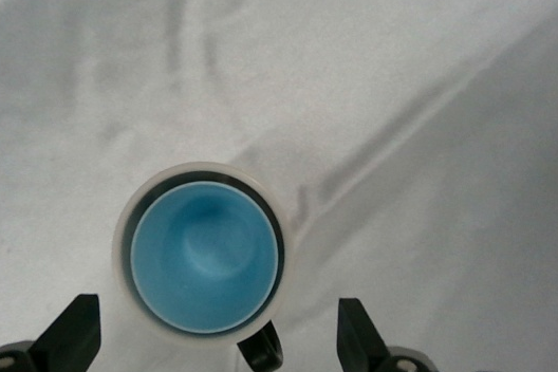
- Aligning with the cloth @ column 376, row 57. Lateral correction? Vertical correction (centimeters)? Digits only. Positive means right and down.
= (10.6, -12.6)
- Looking at this frame, how far are the fingertips from the brighter blue within @ column 205, row 255 (centimeters)? Digits only.
= 8.7
- What is the distance between the camera and the cloth @ column 376, row 57 (centimeters)? Digits only.
= 29.9
